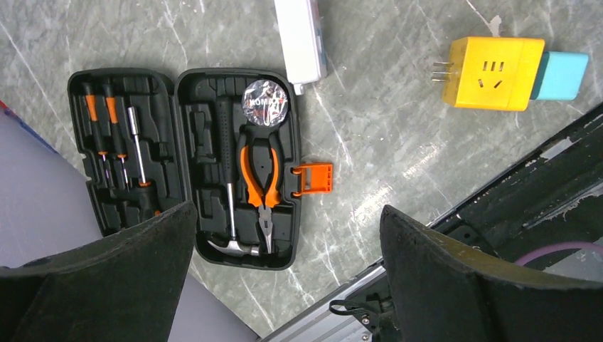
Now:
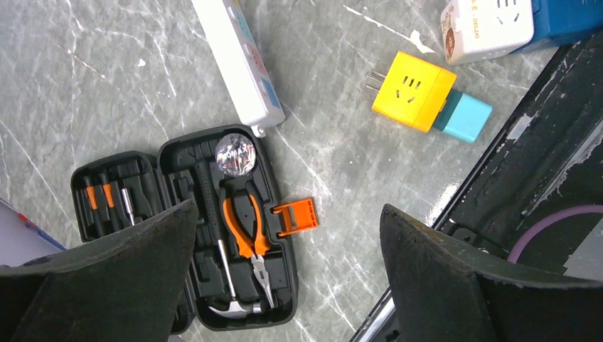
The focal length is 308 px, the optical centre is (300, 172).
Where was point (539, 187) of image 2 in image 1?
[548, 207]
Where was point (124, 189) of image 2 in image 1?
[130, 108]
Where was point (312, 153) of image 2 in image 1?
[345, 119]
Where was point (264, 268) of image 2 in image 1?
[269, 219]
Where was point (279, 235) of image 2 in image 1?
[293, 195]
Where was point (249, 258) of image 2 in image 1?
[257, 207]
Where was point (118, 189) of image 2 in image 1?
[124, 106]
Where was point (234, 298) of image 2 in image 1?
[233, 238]
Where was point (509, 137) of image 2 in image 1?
[543, 155]
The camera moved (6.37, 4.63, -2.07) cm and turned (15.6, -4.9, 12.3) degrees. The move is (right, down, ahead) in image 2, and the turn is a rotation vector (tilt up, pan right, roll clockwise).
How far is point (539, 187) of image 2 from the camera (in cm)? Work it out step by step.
In image 1: (548, 207)
Lens distortion: small
Without the rotation = (548, 207) rotated by (-15.6, 4.9, -12.3) degrees = (620, 237)
Shift in x = 620 - 539 = 81 px
Pixels from centre = 620 - 300 = 320 px
Depth = (focal length * move right - pixels from centre * move ahead) / shift = (308 * 6.37 - 320 * (-2.07)) / 81 = (1961.96 - (-662.4)) / 81 = 2624.36 / 81 = 32.4 cm
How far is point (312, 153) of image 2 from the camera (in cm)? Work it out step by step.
In image 1: (345, 119)
Lens distortion: small
Without the rotation = (345, 119) rotated by (-15.6, 4.9, -12.3) degrees = (368, 191)
Shift in x = 368 - 312 = 56 px
Pixels from centre = 368 - 300 = 68 px
Depth = (focal length * move right - pixels from centre * move ahead) / shift = (308 * 6.37 - 68 * (-2.07)) / 56 = (1961.96 - (-140.76)) / 56 = 2102.72 / 56 = 37.5 cm
